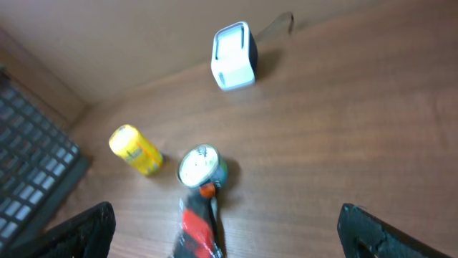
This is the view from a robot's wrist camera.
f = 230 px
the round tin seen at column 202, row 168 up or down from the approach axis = down
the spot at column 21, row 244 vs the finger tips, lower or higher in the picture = lower
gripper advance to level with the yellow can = 281 millimeters
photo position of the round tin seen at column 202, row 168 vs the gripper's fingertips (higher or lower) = higher
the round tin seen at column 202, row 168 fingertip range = 257 millimeters
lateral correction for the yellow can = left 169 millimeters
